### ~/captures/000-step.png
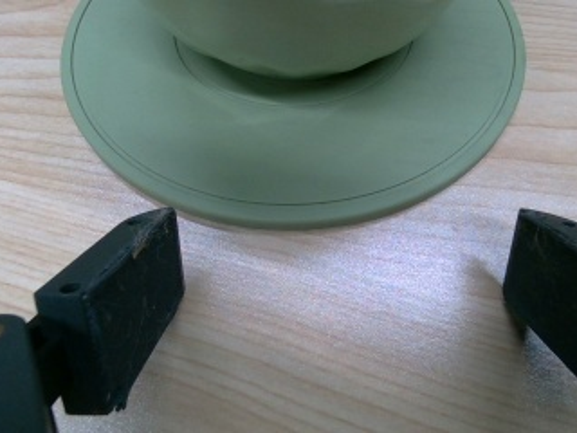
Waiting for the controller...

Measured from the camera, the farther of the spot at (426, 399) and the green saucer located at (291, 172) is the green saucer located at (291, 172).
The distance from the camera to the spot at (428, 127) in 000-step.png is 0.116 meters.
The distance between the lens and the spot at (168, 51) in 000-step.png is 0.136 meters.
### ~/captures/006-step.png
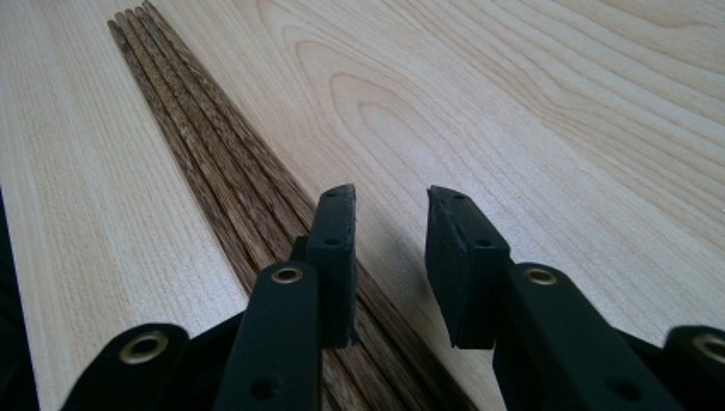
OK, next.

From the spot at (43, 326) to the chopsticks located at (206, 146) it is 0.079 meters.
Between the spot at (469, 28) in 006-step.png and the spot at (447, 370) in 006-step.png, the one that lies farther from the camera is the spot at (469, 28) in 006-step.png.
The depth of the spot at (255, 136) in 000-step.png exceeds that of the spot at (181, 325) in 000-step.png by 0.020 meters.
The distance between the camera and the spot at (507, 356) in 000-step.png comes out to 0.090 meters.
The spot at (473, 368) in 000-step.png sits 0.089 meters from the camera.
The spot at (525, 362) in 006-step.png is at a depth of 0.061 meters.
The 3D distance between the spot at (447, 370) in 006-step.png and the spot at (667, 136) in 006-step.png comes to 0.109 meters.
